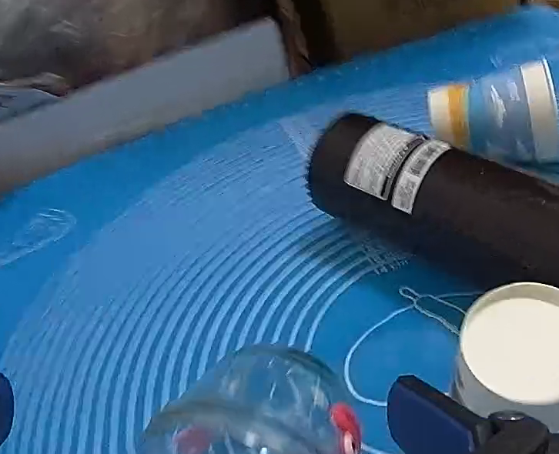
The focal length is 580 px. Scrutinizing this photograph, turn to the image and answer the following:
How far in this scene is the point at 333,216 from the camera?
352mm

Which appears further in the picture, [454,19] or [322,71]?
[454,19]

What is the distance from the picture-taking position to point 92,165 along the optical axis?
52.5 cm

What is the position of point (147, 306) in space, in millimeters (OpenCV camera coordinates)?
(-83, 51, 356)

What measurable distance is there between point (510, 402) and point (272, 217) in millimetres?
249

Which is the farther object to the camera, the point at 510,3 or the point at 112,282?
the point at 510,3

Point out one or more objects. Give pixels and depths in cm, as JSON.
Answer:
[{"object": "blue mat", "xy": [170, 232], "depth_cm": 41.0}]

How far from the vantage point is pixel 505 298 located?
0.196 metres

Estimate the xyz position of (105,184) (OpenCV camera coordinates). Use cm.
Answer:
(-15.2, -3.8, 49.0)

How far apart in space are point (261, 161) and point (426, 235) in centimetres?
19.2

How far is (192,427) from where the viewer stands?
0.628 feet

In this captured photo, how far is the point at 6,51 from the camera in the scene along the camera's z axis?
523 millimetres

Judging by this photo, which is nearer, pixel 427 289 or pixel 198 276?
pixel 427 289

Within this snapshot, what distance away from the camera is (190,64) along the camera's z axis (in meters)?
0.517

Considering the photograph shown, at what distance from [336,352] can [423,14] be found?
45.3cm

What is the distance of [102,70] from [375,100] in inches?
10.27

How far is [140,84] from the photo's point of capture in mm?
514

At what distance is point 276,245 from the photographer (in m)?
0.371
